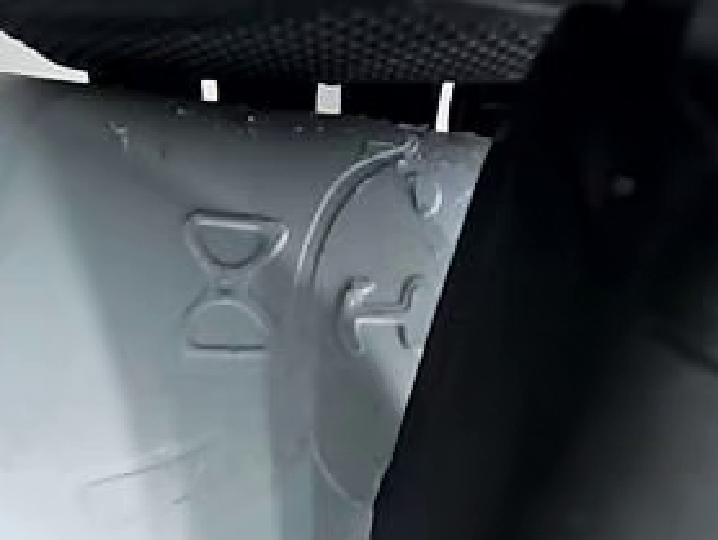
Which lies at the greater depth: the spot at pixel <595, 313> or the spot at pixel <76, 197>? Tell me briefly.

The spot at pixel <76, 197> is farther.

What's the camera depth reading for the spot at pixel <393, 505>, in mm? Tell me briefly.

Looks like 65 mm.

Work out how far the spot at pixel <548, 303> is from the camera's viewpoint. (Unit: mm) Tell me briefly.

Estimated at 47 mm.

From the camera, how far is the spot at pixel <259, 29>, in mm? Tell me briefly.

It's 73 mm away.

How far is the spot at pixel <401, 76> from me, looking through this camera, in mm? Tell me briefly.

Maybe 81 mm.

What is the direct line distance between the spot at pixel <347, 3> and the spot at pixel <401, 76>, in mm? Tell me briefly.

23 mm or so.

